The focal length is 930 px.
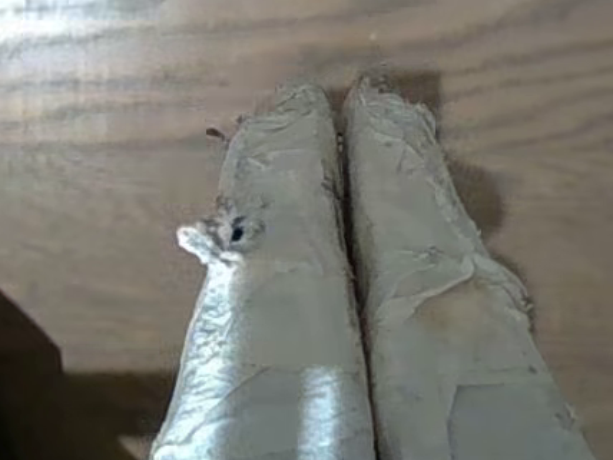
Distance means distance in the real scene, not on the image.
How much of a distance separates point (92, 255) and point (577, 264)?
1.141 ft

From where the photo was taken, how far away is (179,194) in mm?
617

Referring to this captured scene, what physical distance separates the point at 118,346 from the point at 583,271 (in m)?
0.341

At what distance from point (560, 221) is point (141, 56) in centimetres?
31.8

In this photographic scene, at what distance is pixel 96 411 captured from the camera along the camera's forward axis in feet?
2.195

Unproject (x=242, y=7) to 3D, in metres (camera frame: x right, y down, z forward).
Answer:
(-0.042, -0.142, 0.586)

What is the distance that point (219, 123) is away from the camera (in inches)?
23.95

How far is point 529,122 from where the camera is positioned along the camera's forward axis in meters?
0.642

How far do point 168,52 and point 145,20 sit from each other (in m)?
0.025

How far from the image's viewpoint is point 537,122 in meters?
0.643

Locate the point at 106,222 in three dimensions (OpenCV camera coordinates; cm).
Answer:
(-13.4, -0.5, 61.5)

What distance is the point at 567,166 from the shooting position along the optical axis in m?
0.659

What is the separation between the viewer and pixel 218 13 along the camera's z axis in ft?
1.919

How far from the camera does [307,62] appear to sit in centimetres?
60.3

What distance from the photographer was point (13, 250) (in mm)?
612

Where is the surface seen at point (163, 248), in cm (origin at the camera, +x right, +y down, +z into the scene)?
(-9.8, 1.3, 63.1)

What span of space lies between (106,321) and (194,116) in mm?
159

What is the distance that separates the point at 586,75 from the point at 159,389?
372 millimetres
